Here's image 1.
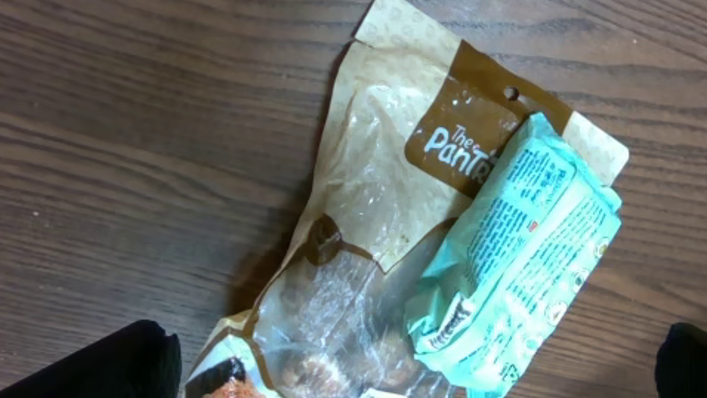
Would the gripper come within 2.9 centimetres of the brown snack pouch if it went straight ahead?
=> Yep.
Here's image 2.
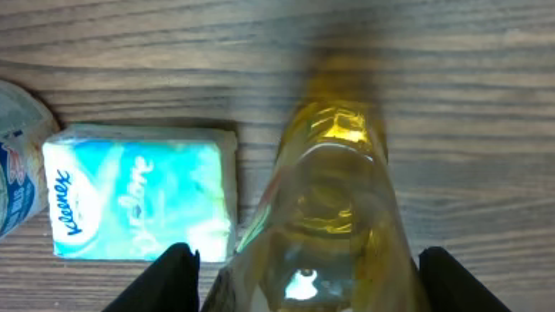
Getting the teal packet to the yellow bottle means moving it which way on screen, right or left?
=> Right.
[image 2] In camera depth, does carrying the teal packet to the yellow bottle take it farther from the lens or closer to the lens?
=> Closer.
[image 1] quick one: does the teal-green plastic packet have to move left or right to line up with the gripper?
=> Left.
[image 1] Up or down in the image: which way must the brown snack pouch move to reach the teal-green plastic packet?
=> Down.
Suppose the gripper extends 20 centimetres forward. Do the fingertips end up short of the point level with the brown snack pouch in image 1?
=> Nope.
